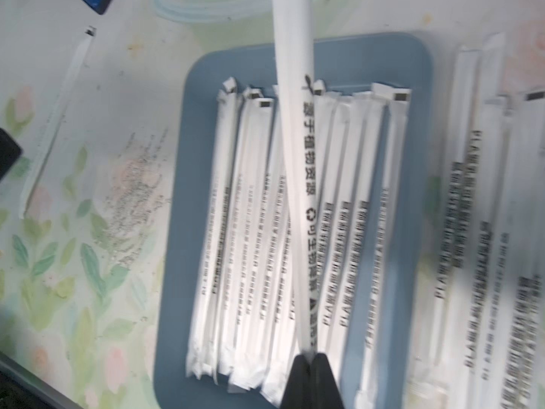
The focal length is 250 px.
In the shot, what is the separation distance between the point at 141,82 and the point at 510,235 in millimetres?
370

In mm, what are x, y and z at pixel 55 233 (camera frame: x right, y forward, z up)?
(-261, 343, -34)

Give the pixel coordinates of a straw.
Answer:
[294, 140]

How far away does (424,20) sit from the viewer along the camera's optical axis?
0.190 m

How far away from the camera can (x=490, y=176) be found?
0.526 feet

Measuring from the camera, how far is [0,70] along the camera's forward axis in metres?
0.419

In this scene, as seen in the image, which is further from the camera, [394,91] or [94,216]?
[94,216]

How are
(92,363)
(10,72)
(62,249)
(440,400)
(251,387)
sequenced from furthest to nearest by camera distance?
(10,72) → (62,249) → (92,363) → (251,387) → (440,400)

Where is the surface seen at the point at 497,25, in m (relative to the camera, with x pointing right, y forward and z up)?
(0.161, 0.169, 0.119)

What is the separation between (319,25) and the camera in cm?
22.6

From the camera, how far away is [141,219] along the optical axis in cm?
29.0

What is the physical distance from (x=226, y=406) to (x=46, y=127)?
38.5cm

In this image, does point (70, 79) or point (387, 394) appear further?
point (70, 79)

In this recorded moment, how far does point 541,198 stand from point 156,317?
1.106 feet

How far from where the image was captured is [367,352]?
17.4 cm

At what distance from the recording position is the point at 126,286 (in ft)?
0.948

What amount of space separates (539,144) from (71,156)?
46.2 centimetres

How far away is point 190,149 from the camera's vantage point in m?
0.230
